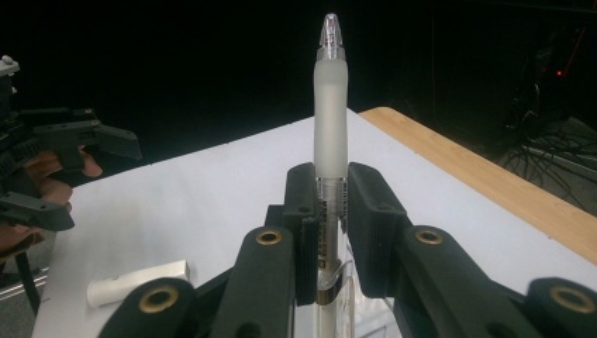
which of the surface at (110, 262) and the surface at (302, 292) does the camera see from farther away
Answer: surface at (110, 262)
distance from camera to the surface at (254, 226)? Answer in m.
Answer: 0.374
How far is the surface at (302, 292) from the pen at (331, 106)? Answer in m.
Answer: 0.049
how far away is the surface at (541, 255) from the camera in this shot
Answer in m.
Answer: 0.313
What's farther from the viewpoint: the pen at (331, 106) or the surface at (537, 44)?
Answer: surface at (537, 44)
